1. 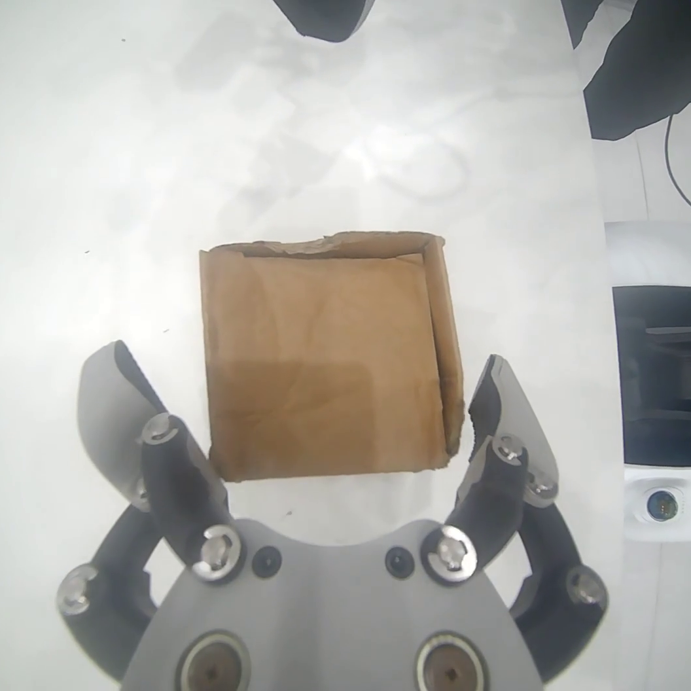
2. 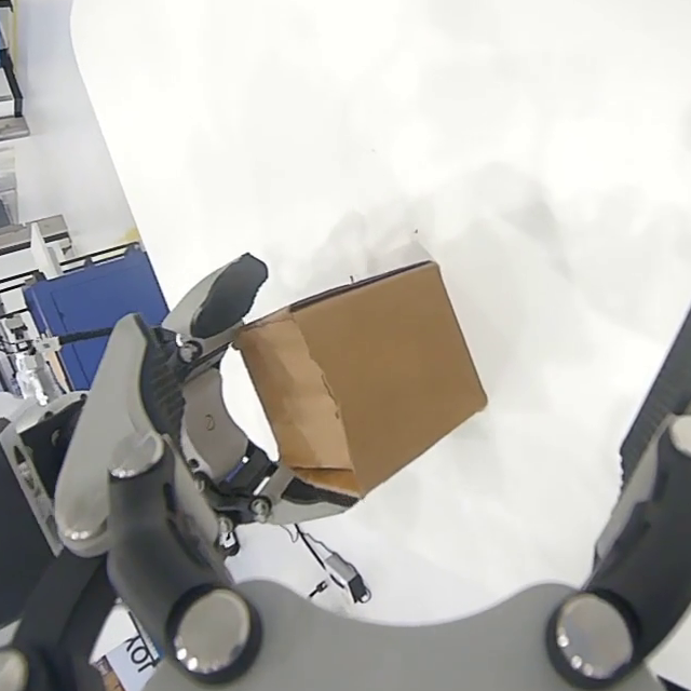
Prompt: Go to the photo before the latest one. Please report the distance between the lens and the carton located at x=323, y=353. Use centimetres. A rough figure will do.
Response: 11 centimeters

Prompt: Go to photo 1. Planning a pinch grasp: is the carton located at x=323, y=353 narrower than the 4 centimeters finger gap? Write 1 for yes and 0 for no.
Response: 0

